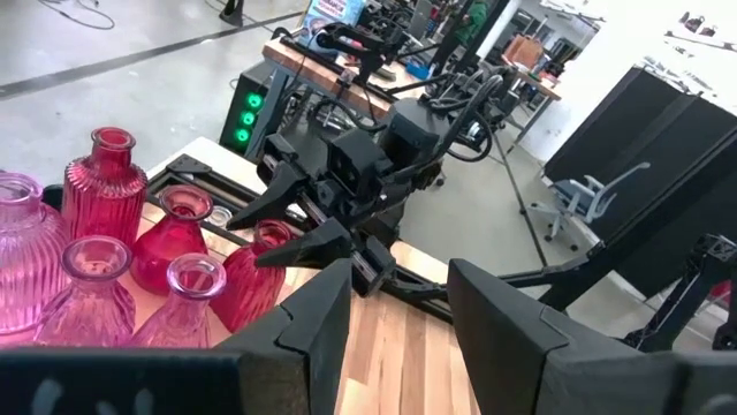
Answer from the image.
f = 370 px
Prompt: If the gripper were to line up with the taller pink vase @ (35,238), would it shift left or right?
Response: Left.

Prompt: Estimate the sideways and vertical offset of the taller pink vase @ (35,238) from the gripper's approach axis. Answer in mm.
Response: Left: 229 mm / down: 43 mm.

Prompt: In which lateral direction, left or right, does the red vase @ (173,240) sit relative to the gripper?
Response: Left.

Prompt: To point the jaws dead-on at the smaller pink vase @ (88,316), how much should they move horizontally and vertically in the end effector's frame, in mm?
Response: Left: 200 mm / down: 96 mm.

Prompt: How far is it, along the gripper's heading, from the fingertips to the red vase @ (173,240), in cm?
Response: 21.0 cm.

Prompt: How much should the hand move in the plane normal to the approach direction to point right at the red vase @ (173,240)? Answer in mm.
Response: Left: 190 mm / down: 85 mm.

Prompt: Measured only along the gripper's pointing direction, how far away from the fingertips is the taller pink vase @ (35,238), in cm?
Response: 12.2 cm.

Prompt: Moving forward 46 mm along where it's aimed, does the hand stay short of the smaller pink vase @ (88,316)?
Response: Yes.

